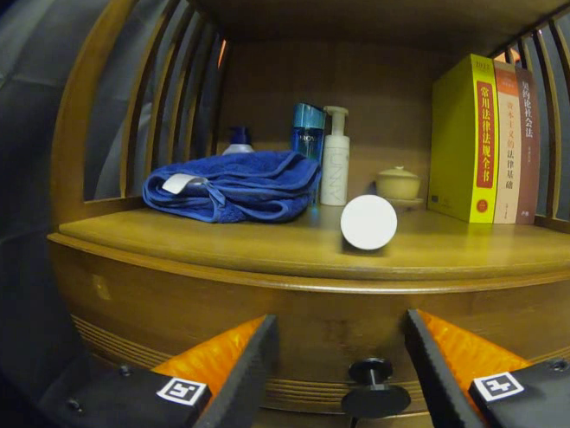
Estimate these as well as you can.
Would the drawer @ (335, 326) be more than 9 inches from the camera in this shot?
No
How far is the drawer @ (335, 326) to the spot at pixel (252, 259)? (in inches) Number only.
2.6
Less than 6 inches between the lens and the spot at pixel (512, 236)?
No
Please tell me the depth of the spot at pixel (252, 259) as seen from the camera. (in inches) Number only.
6.7
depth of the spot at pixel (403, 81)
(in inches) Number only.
18.0
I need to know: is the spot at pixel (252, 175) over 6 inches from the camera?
Yes
